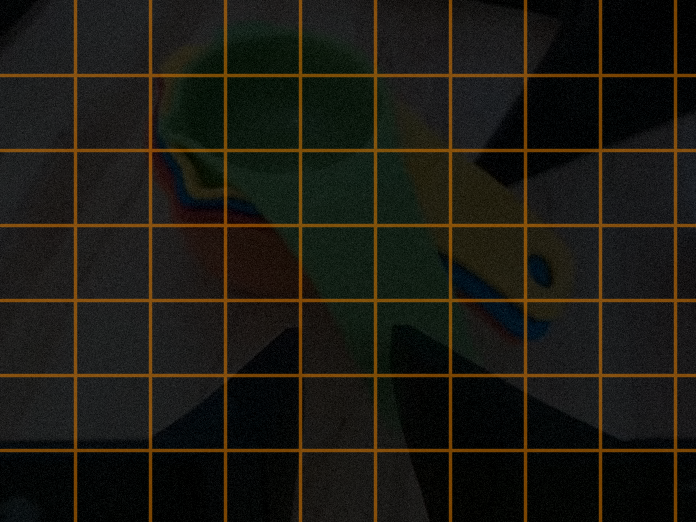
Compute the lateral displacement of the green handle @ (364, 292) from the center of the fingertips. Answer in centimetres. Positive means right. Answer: 0.5
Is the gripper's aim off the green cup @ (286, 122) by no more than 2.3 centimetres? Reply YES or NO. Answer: NO
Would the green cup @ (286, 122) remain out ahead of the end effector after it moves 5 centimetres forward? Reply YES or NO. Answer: YES
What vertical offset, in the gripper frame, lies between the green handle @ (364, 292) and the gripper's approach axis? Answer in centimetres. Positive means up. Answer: 1.0
